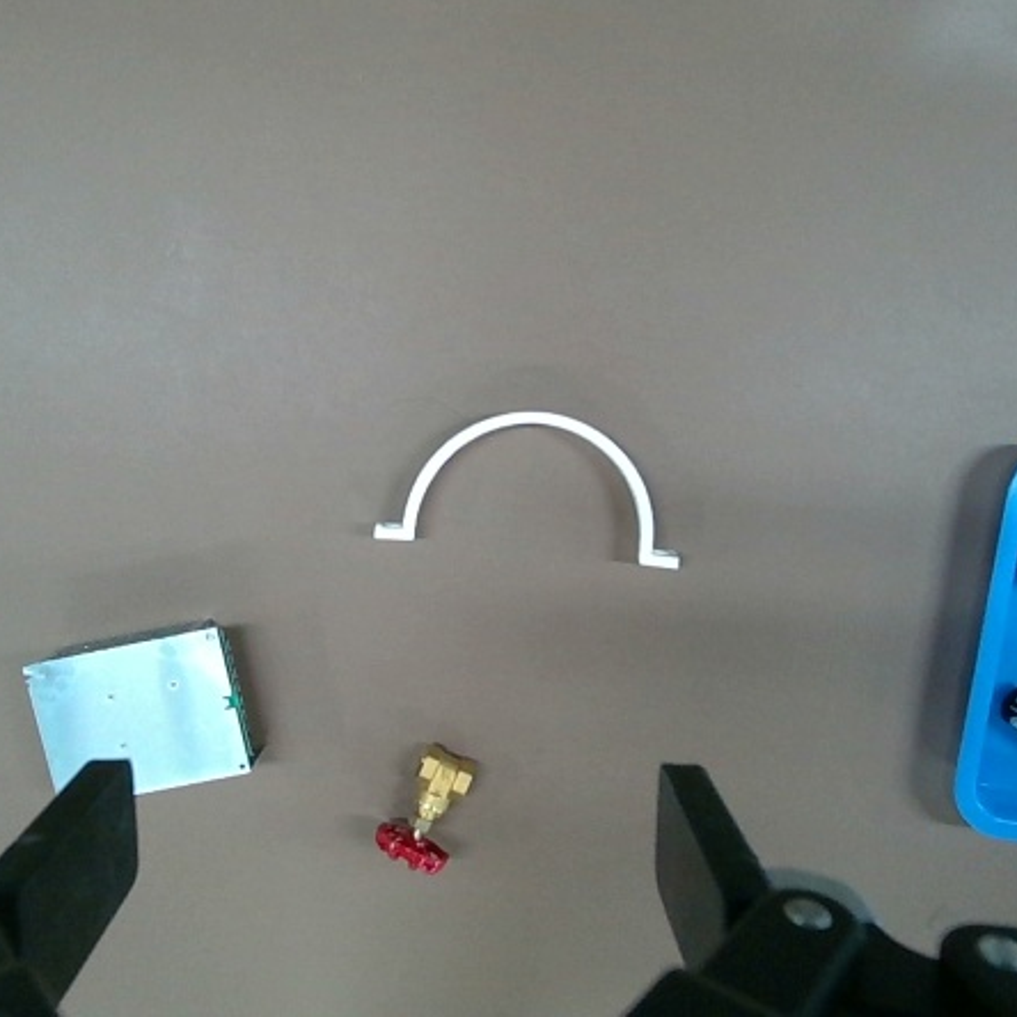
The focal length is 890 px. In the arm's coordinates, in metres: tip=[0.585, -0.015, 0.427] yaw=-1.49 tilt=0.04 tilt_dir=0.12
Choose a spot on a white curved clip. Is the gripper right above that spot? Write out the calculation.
White curved clip: at (390, 530)
Going straight down, the gripper lands at: (439, 540)
Offset right in the image ≈ -0.030 m
Offset up in the image ≈ 0.009 m
Image right, in the arm's axes = (cos(yaw), sin(yaw)) = (cos(-1.49), sin(-1.49)) = (0.081, -0.997)
Image up, in the arm's axes = (-sin(yaw), cos(yaw)) = (0.997, 0.081)
Move = offset right · image right + offset up · image up = -0.030 · (0.081, -0.997) + 0.009 · (0.997, 0.081) = (0.007, 0.031) m
Goal = tip + move = (0.585, -0.015) + (0.007, 0.031) = (0.592, 0.016) m
Length of the move = √(0.007² + 0.031²) = 0.032 m
Lined up (within 0.02 m)? 0.032 ≥ 0.02, so no
